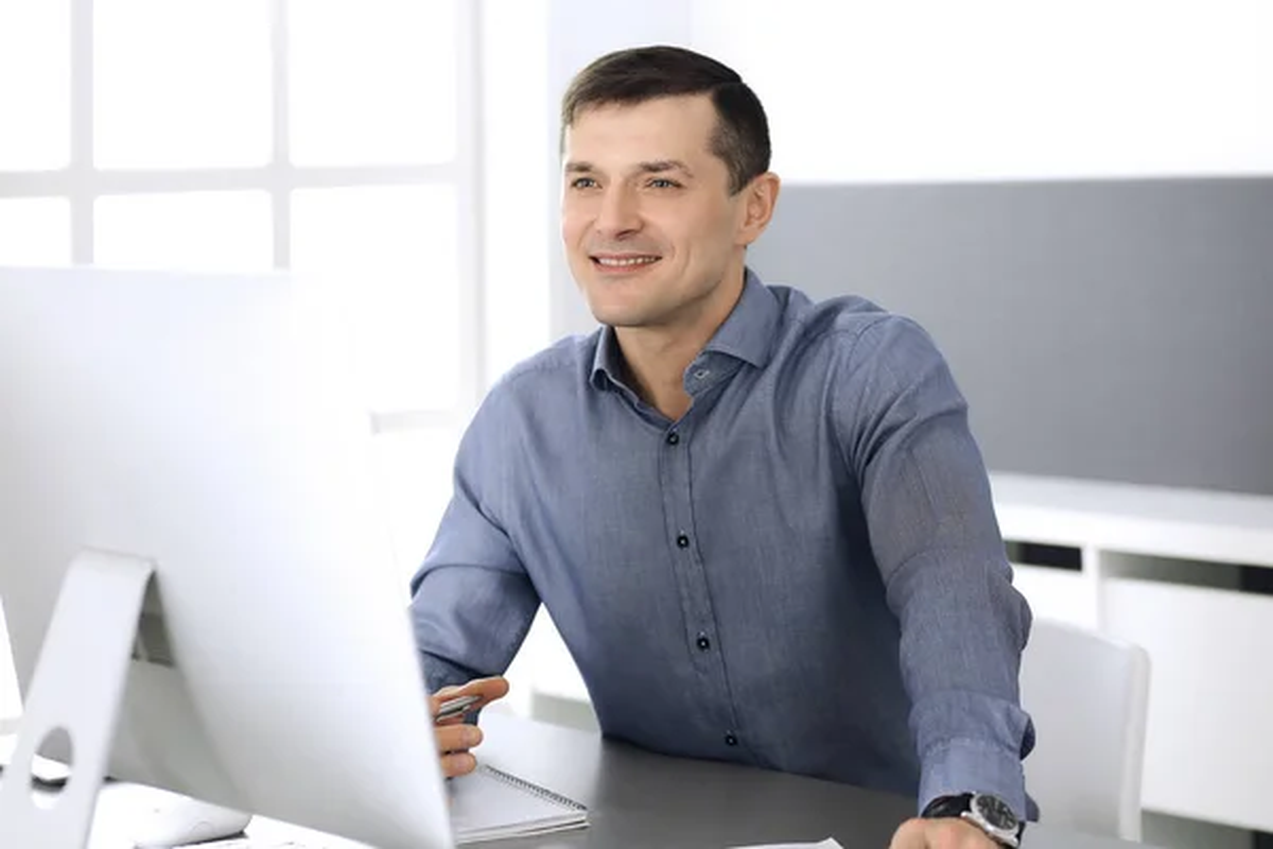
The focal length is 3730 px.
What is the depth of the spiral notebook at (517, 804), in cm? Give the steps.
Opposite edges: (450, 822), (584, 806)
True size ~ 10.2 cm
Size in pixels = sqrt((584 - 450)**2 + (822 - 806)**2) = 135 px
Distance from the camera = focal length * true size / size in pixels = 3730 * 10.2 / 135 = 281.8 cm
